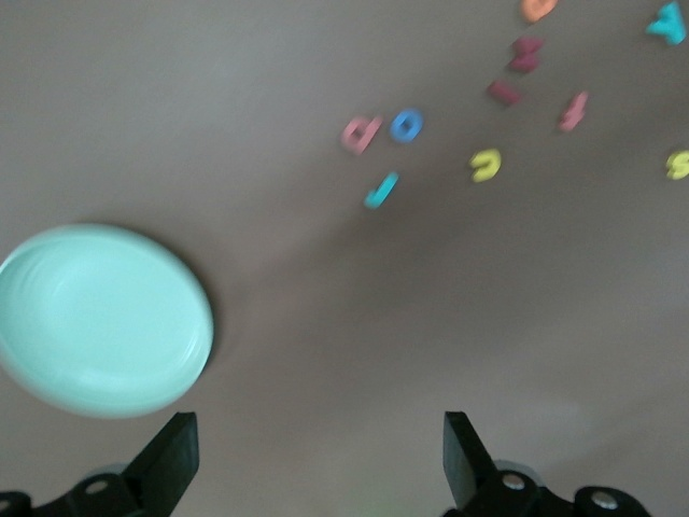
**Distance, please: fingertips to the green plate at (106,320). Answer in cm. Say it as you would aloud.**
Thirty-four centimetres

